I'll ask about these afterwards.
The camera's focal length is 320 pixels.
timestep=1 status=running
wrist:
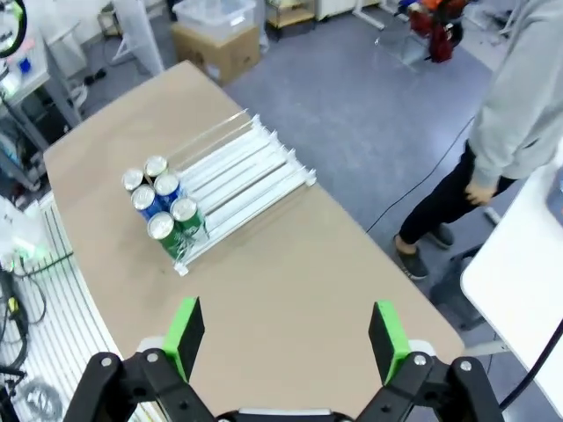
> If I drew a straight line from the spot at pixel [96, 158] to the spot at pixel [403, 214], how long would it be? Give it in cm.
Best guess: 153.9 centimeters.
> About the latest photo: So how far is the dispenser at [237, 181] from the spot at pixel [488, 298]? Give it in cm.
Roughly 67.5 centimeters.
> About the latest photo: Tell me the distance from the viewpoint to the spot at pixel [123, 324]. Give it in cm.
The camera is 61.6 centimeters from the spot at pixel [123, 324].
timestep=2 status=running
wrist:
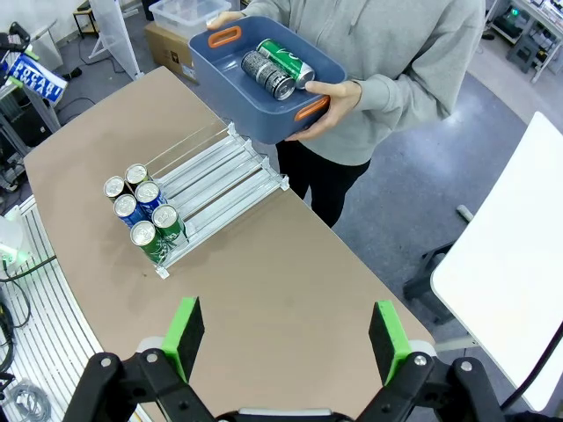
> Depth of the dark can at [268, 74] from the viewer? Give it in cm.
Roughly 55.2 centimeters from the viewpoint.
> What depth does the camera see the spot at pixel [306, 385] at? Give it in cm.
About 60.2 centimeters.
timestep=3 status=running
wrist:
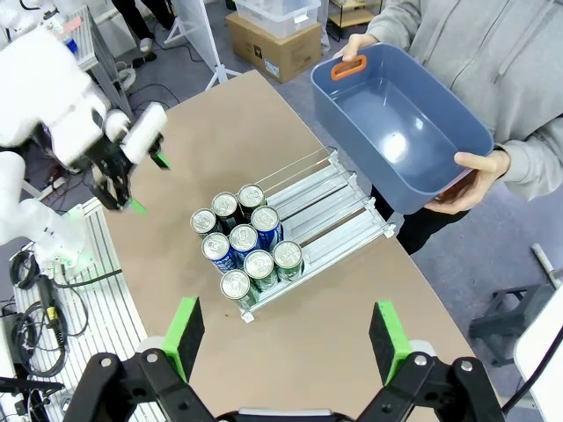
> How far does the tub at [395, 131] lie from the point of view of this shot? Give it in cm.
Depth: 56.5 centimeters.
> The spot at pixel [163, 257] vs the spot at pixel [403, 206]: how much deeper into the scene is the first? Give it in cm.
By about 22.2 centimeters.
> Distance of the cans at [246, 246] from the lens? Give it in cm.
It's about 55.6 centimeters away.
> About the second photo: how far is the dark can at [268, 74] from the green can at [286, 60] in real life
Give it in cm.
The distance is about 4.9 centimeters.
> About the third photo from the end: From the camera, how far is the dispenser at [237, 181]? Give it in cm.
That's 75.6 centimeters.
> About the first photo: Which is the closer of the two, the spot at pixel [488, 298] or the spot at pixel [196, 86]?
The spot at pixel [488, 298] is closer.
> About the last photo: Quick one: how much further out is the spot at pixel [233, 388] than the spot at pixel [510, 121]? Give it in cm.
Roughly 14.9 centimeters.
